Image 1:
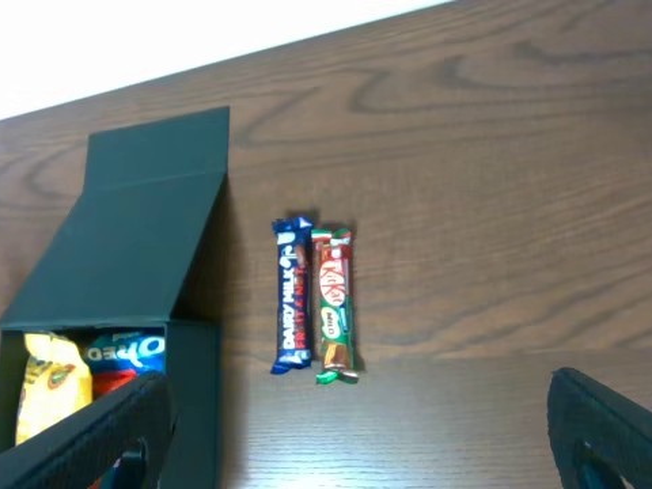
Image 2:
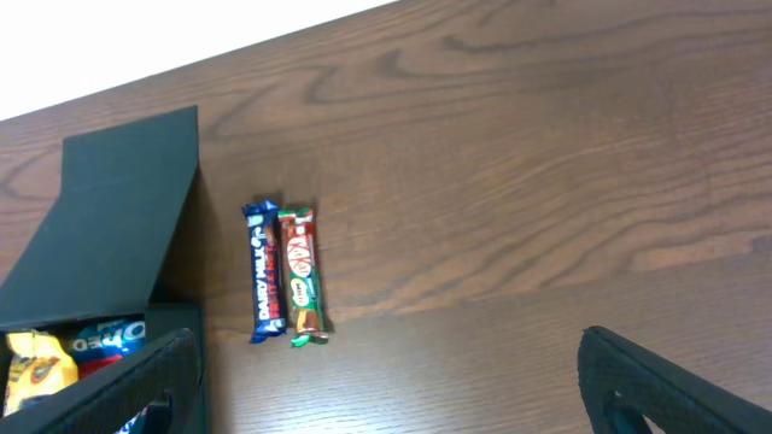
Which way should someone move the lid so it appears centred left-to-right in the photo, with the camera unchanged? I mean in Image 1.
right
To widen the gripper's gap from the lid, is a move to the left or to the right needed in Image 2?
right
